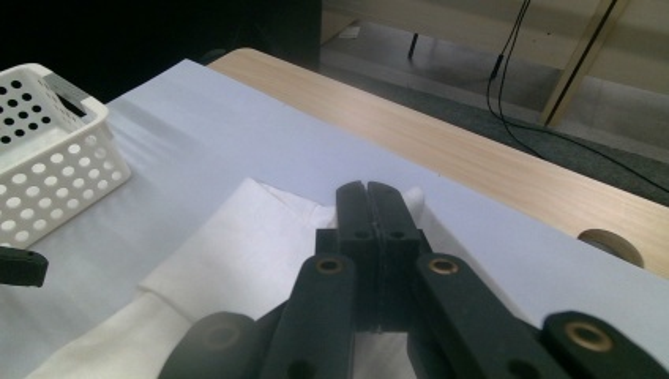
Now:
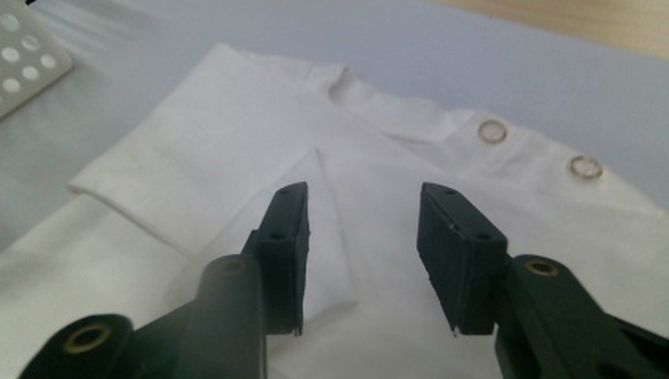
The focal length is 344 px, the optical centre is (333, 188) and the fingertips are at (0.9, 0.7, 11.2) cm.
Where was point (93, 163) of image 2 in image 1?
[156, 270]
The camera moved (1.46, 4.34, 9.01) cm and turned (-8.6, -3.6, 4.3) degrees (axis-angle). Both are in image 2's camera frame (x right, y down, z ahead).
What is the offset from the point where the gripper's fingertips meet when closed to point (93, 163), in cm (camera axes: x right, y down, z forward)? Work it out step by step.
Match in image 1: (156, 270)
Lens distortion: small
Corrected for the turn = (156, 270) rotated by (8.6, 3.6, -4.3) degrees = (191, 227)
Shift in x = 191 - 93 = 98 px
Pixels from centre = 191 - 333 = -142 px
Depth = (focal length * move right - pixels from centre * move ahead) / shift = (344 * 1.46 - (-142) * 9.01) / 98 = (502.24 - (-1279.42)) / 98 = 1781.66 / 98 = 18.2 cm
Right of the camera = (x - centre x) * depth / focal length = (93 - 333) * 18.2 / 344 = -12.7 cm
Down from the camera = (y - centre y) * depth / focal length = (163 - 188) * 18.2 / 344 = -1.3 cm
From the fingertips = (right, down, depth) - fingertips = (-12.7, -1.3, 18.2) - (0.9, 0.7, 11.2) = (-13.6, -2.0, 7.0) cm
Between the fingers? no
